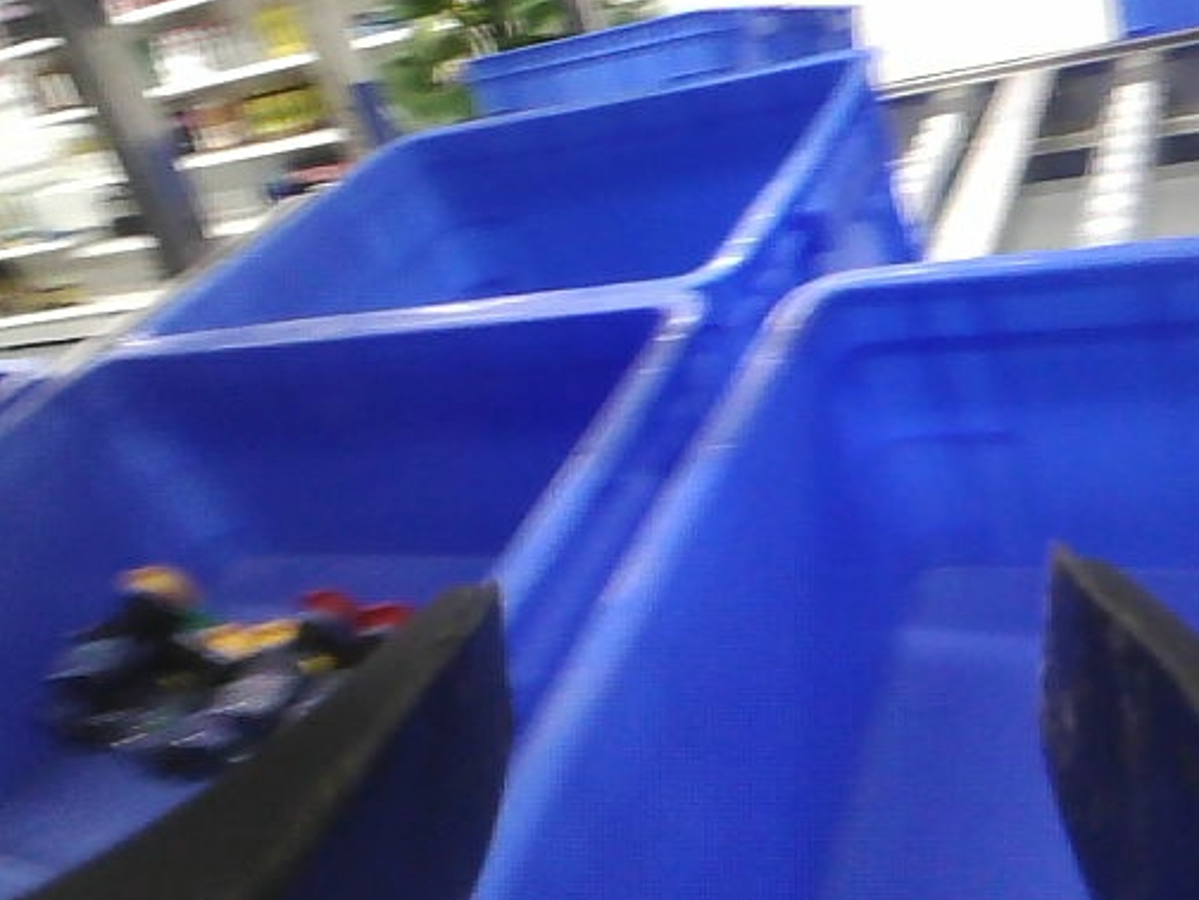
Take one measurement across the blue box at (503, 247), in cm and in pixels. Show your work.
True size ≈ 47.5 cm
Endpoints: (157, 313), (889, 175)
Size in the image = √((889 - 157)² + (313 - 175)²) = 745 px
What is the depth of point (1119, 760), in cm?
9.6
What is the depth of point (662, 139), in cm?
86.8
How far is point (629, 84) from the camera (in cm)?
170.1
